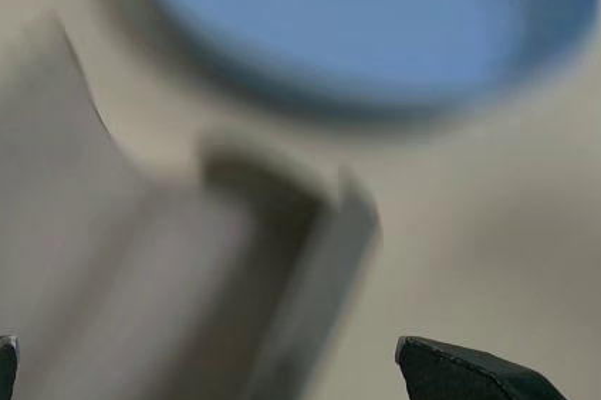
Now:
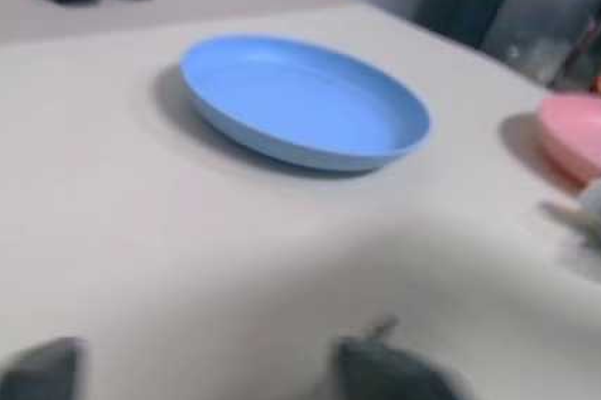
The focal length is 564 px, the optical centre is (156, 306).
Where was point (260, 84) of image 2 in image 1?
out of view
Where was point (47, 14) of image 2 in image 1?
out of view
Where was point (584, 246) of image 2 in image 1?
out of view
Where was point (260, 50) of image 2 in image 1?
out of view
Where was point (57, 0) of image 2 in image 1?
out of view
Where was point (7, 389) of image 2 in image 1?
on the gripper
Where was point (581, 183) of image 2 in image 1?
out of view
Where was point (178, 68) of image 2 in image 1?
out of view
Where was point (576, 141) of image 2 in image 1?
out of view
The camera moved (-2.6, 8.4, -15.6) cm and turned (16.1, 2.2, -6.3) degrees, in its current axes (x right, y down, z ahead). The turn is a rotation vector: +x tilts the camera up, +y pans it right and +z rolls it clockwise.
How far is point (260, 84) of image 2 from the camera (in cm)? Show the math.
In image 1: out of view, so can't triangulate
Estimated depth ≈ 44.1 cm
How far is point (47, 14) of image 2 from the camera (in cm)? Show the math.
In image 1: out of view, so can't triangulate
Estimated depth ≈ 51.2 cm
